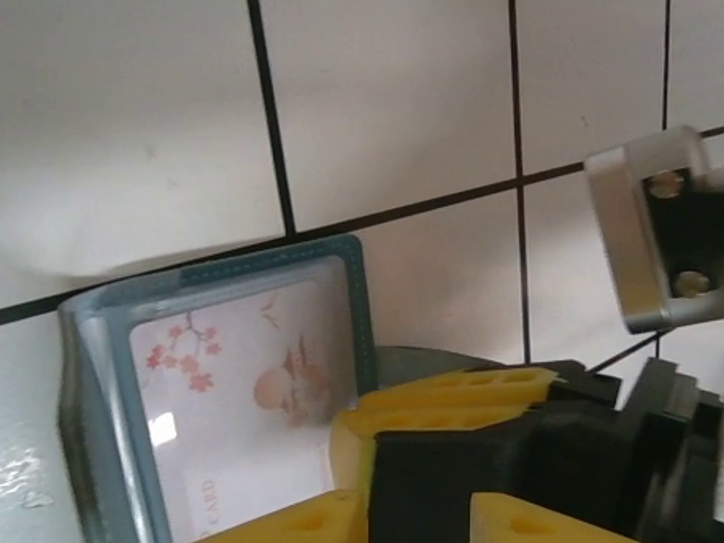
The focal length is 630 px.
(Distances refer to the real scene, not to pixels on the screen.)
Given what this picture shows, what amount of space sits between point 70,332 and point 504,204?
156mm

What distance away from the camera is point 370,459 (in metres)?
0.152

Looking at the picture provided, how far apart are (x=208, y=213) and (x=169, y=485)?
0.077m

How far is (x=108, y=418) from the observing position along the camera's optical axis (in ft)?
0.552

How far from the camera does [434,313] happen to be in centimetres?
23.2

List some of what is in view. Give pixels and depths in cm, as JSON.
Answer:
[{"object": "card holder", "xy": [94, 450], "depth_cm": 16.9}]

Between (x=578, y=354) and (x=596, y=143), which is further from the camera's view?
(x=578, y=354)

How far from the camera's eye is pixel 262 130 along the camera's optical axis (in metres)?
0.183

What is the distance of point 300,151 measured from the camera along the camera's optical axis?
0.191 metres

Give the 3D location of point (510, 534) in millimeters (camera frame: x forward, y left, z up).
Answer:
(73, -18, -32)

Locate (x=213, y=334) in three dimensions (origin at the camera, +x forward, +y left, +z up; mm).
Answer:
(179, 41, -18)

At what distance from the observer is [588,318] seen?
0.284 metres

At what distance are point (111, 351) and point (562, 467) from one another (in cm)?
11.7

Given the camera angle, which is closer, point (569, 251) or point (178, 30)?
point (178, 30)

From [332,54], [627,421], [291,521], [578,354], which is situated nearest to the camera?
[291,521]

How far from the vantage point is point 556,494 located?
12.8 centimetres

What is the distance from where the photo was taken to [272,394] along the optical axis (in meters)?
0.190

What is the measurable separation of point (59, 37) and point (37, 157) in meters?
0.028
